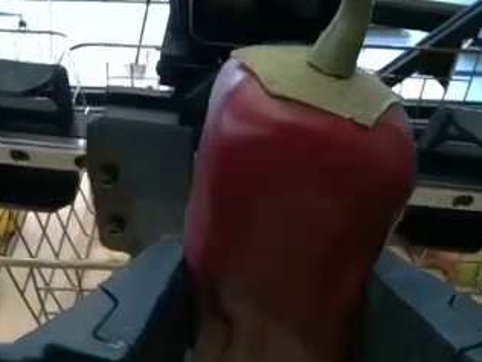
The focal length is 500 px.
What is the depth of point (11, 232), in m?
0.422
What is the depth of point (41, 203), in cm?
16.9
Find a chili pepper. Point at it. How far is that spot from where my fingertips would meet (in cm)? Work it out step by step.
Where the fingertips would meet: at (259, 245), depth ~ 11.0 cm
Chili pepper: at (305, 159), depth ~ 7.0 cm
Forward = object depth - fingertip depth = 7.0 - 11.0 = -4.0 cm
Right of the fingertips ~ 0.3 cm
Down from the fingertips ~ -1.9 cm
Straight-line distance = sqrt(forward**2 + right**2 + down**2) = sqrt((-4.0)**2 + 0.3**2 + (-1.9)**2) = 4.4 cm
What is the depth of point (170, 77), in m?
0.147
